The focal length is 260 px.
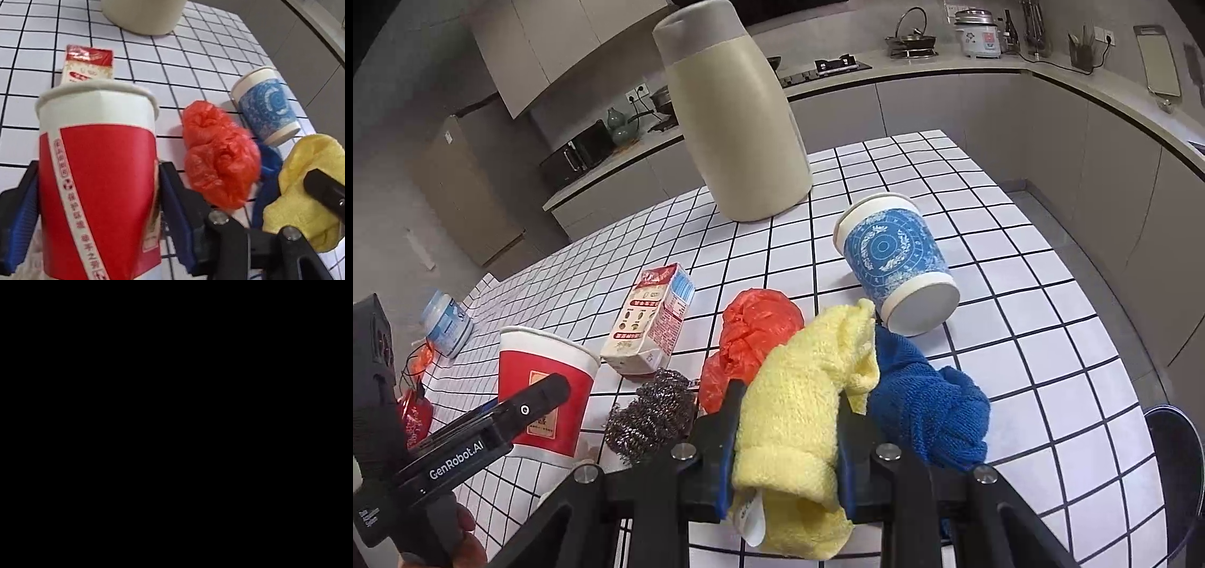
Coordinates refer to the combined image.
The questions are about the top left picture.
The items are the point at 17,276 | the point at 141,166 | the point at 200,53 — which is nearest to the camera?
the point at 141,166

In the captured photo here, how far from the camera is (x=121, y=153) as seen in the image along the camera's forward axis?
0.300 feet

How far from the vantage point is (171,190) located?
0.101 m

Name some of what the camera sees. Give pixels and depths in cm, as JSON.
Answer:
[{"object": "red paper cup", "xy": [99, 189], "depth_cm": 8.6}]

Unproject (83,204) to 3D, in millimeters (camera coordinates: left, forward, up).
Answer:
(29, 83, -23)

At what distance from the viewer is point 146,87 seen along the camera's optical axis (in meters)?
0.295

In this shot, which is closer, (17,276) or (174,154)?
(17,276)

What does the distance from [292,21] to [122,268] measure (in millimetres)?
1778

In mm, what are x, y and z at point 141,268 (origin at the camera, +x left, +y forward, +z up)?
(9, 90, -49)

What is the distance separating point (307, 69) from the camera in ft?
4.642

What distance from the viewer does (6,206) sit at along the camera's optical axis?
0.242 feet

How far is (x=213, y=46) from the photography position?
42.0cm

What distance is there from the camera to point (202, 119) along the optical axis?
244mm

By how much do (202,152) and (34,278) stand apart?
161 millimetres

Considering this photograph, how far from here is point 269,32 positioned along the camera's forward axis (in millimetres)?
1650

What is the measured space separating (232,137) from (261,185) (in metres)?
0.085

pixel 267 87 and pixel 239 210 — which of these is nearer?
pixel 239 210

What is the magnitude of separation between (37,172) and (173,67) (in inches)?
10.70
